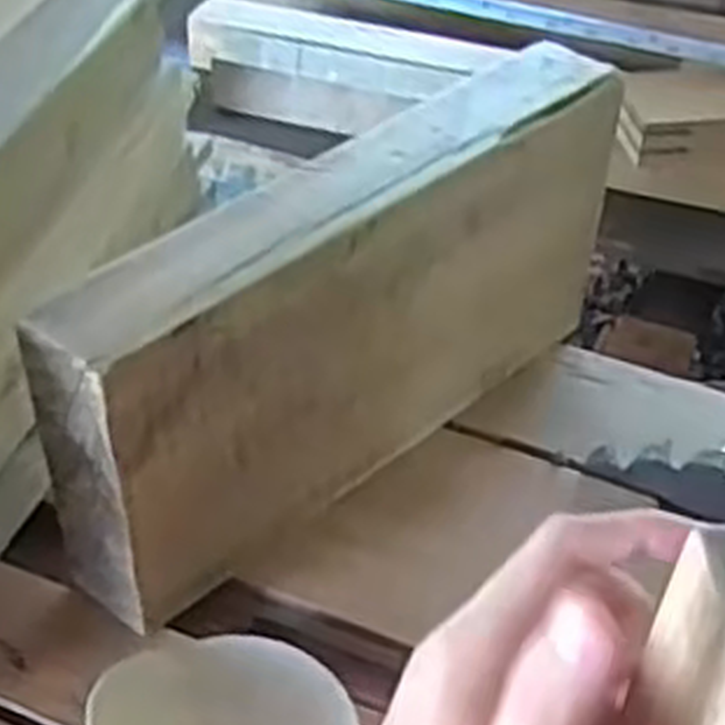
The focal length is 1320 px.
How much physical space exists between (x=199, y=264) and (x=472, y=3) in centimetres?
49.5

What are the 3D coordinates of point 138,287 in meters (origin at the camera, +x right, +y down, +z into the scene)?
(-0.070, -0.023, 0.417)

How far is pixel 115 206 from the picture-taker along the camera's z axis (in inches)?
20.83

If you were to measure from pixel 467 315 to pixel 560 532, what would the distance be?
7.50 inches

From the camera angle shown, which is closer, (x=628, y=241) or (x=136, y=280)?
(x=136, y=280)

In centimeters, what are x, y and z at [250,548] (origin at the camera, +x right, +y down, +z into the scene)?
(-4.2, 7.0, 49.4)

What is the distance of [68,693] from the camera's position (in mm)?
457

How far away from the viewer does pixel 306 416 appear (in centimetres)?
48.2

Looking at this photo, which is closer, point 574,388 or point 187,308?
point 187,308

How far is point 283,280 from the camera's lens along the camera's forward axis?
433 millimetres

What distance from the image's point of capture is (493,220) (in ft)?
1.684

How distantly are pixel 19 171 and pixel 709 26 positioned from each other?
0.668 m

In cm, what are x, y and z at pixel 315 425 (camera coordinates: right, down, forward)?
(-1.7, 2.4, 49.1)

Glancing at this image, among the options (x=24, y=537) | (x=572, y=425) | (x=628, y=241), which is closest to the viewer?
(x=24, y=537)

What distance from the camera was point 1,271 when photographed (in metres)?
0.460

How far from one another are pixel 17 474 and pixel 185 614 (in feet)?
0.272

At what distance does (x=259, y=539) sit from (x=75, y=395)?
11.9 centimetres

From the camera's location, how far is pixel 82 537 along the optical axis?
1.499 feet

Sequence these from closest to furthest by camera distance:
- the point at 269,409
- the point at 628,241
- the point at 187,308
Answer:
the point at 187,308, the point at 269,409, the point at 628,241

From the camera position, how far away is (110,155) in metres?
0.533

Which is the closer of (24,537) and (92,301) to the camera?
(92,301)

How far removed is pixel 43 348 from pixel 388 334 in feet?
0.474

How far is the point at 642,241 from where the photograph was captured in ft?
2.711
